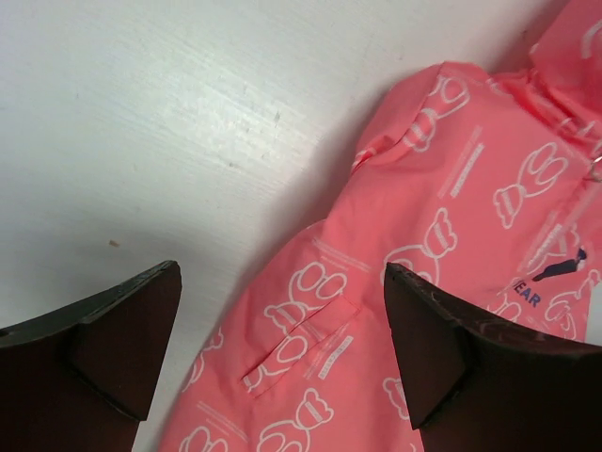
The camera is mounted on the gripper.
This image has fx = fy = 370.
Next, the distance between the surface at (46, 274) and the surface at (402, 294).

0.245 m.

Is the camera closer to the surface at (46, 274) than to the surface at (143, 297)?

No.

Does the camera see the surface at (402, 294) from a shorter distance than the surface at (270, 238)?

Yes.

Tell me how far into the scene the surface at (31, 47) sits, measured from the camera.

0.230 m.

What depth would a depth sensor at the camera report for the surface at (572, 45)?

0.277 m.

